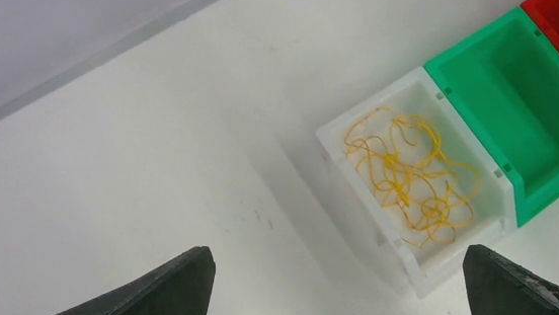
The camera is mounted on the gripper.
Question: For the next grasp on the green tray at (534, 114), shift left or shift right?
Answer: Right.

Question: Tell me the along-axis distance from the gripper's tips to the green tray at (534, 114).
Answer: About 30 centimeters.

